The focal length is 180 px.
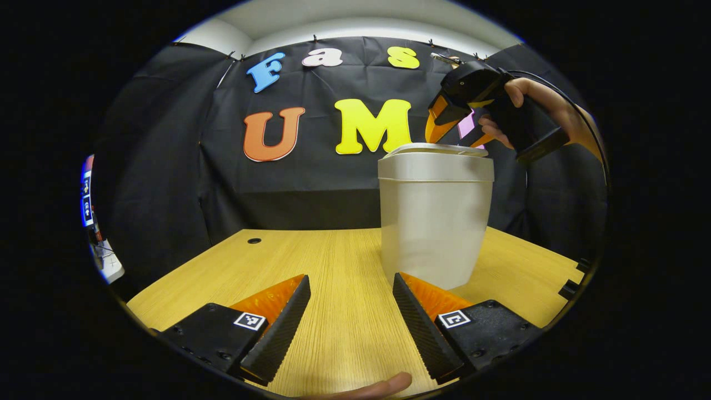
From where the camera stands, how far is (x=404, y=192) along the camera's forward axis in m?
0.23

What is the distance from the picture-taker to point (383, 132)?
2.176 ft

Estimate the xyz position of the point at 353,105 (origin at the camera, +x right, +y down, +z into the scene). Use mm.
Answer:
(3, -479, 645)

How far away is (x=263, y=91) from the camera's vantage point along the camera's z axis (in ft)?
2.01

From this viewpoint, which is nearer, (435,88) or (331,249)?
(331,249)

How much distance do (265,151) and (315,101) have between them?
327 mm

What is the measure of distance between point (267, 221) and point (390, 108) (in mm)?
760

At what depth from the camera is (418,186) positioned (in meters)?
0.21

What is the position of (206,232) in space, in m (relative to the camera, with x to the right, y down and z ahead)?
(-0.711, 0.150, 0.639)

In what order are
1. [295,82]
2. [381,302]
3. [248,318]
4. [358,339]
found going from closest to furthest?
[248,318] < [358,339] < [381,302] < [295,82]

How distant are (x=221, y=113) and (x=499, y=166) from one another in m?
1.39

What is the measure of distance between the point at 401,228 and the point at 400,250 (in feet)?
0.13

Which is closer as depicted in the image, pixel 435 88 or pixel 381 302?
pixel 381 302

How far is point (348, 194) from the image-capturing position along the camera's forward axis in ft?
2.21

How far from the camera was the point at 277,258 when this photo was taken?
419 mm

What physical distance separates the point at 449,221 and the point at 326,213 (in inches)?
20.28

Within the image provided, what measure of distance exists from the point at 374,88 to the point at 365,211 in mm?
641

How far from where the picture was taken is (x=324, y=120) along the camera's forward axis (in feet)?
2.14

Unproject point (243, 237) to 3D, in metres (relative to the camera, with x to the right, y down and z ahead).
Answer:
(-0.418, 0.139, 0.574)

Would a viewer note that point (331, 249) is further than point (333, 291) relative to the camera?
Yes

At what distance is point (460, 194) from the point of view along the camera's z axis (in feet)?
0.70

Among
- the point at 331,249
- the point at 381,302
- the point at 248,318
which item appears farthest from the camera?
the point at 331,249

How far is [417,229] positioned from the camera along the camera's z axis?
0.23 m
